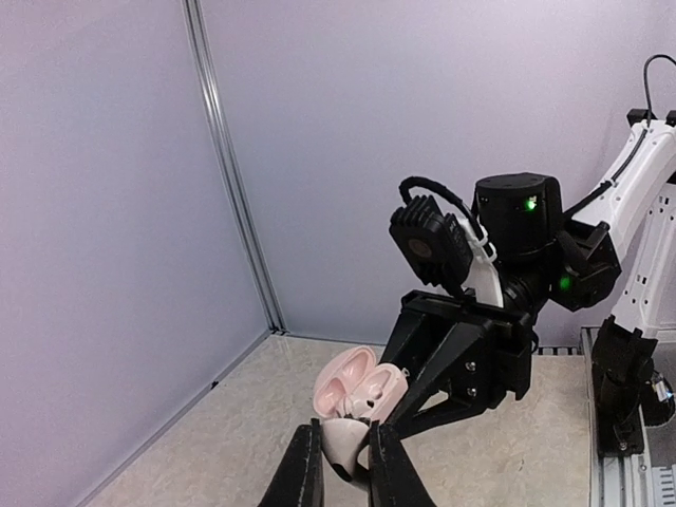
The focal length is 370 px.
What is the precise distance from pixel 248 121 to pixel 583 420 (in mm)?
849

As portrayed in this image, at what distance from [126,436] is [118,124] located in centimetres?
59.4

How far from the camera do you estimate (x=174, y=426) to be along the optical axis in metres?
0.62

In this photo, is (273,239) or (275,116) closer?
(275,116)

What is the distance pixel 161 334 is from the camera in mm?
675

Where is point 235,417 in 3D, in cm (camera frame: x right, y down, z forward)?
(-19.3, 30.2, 62.8)

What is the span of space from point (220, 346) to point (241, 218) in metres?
0.31

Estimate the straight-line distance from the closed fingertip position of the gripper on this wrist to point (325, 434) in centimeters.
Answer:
1.4

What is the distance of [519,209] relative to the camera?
253 mm

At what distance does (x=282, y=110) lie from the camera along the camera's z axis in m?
0.73

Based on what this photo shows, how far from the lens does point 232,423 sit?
61.5cm

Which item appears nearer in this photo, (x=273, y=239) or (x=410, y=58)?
(x=410, y=58)

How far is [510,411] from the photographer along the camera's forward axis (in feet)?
1.63

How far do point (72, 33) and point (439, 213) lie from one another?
71.3 centimetres

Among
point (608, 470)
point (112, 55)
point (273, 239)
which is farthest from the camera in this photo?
point (273, 239)

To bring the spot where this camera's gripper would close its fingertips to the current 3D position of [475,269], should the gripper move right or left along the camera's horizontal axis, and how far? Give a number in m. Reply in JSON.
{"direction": "right", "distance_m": 0.085}

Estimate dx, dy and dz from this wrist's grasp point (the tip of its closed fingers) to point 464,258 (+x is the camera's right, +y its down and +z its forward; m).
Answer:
(0.069, -0.048, 0.108)

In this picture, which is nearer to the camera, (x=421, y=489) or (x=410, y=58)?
(x=421, y=489)

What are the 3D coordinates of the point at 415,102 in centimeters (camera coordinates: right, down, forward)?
(13.3, -26.3, 60.7)

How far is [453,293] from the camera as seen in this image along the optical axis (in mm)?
225

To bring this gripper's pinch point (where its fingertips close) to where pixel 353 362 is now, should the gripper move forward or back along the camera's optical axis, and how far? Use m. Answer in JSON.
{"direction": "forward", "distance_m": 0.108}

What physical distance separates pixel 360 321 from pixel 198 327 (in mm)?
367

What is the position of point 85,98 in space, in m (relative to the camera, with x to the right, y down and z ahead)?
(-0.454, -0.277, 0.519)

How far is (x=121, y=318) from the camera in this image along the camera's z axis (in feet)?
1.97

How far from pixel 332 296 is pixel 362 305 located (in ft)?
0.25

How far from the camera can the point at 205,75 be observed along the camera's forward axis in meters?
0.76

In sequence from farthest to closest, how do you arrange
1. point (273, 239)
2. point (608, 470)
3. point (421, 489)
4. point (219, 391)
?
1. point (273, 239)
2. point (219, 391)
3. point (608, 470)
4. point (421, 489)
